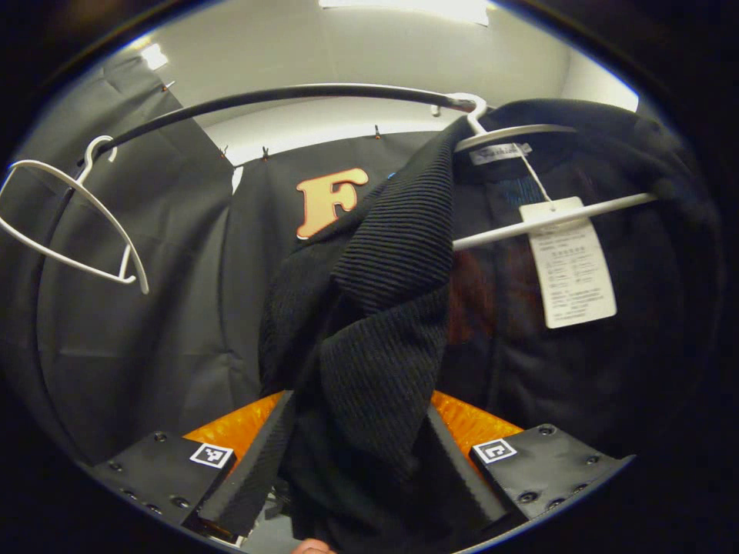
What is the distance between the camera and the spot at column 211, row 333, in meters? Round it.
Looks like 0.69 m.
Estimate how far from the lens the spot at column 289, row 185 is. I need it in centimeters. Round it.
Estimated at 94 cm.
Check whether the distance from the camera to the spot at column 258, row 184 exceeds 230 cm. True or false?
False
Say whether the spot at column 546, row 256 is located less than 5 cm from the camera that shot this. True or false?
False
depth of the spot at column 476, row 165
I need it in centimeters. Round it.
16 cm, roughly.
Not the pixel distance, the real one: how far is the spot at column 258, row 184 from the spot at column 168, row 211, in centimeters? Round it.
The distance is about 48 cm.
